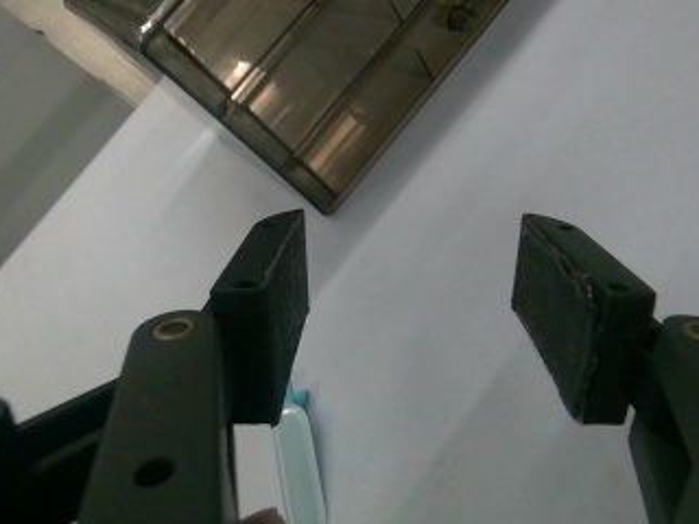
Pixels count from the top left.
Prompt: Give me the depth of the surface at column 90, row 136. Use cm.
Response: 140.2 centimetres

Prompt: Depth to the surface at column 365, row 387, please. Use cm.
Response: 17.7 centimetres

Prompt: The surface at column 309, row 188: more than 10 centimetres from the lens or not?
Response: yes

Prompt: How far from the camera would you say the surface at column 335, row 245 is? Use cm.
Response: 21.6 centimetres

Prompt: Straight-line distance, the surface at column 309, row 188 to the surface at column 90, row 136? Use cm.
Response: 143.3 centimetres

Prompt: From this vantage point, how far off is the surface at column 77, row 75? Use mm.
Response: 1348 millimetres

